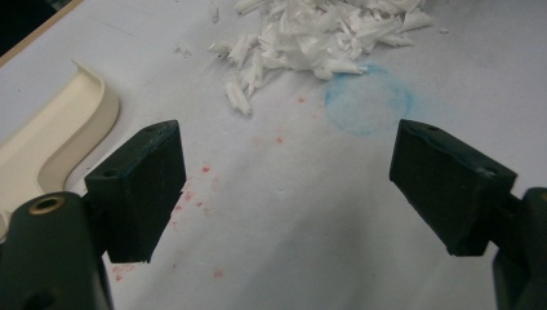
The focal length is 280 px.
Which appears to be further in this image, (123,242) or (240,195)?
(240,195)

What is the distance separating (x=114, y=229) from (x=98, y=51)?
27.1 cm

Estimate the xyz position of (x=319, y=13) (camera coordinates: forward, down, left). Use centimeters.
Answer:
(20.1, -10.2, -3.3)

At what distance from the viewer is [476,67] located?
143mm

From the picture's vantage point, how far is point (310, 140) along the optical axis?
0.151 metres

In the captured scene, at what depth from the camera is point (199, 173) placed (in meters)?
0.162

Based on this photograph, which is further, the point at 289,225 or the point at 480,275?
the point at 289,225

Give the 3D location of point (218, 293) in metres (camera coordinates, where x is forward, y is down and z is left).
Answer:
(0.125, 0.062, 0.025)

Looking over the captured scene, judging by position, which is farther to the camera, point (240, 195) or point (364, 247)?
point (240, 195)

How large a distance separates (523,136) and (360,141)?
0.222 ft

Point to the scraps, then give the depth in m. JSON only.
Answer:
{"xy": [316, 39], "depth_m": 0.160}

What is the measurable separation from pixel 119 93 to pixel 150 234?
0.188 meters

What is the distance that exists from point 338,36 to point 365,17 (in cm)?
2.2

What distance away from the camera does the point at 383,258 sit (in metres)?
0.113

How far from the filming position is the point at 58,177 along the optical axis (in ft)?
0.606

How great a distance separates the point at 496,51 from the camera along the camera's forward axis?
0.145 meters

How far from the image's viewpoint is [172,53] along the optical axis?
0.232 metres

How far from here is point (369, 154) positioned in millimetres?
137
